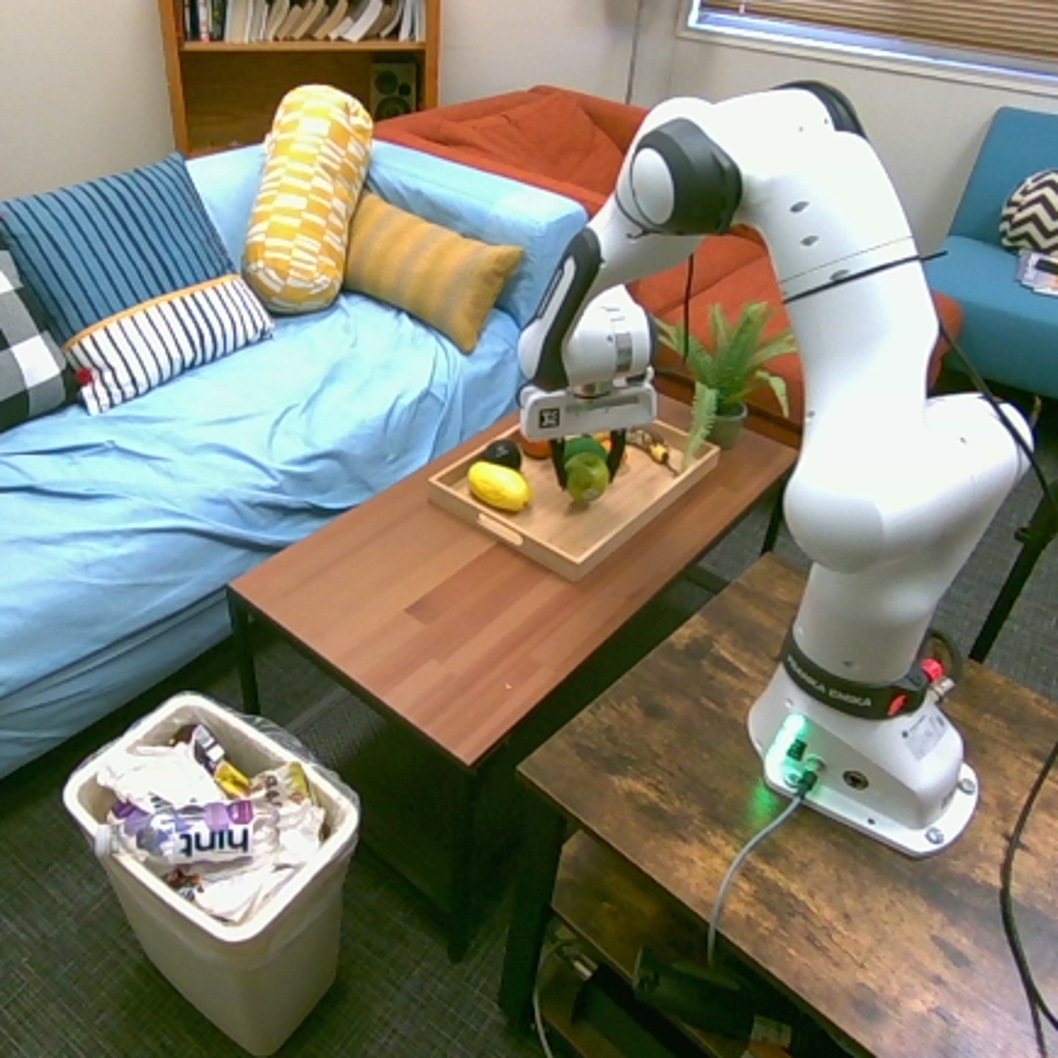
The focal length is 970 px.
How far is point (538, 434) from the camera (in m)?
1.40
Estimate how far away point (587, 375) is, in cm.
122.3
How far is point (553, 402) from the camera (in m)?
1.38
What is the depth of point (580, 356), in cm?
120.4
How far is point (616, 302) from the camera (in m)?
1.25
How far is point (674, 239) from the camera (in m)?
1.03
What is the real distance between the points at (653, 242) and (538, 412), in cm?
38.9
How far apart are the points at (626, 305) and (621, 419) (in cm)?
21.8
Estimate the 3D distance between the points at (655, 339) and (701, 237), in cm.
20.8
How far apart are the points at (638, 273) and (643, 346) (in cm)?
16.5
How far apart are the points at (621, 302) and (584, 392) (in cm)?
15.3
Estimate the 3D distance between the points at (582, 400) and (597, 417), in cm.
4.4
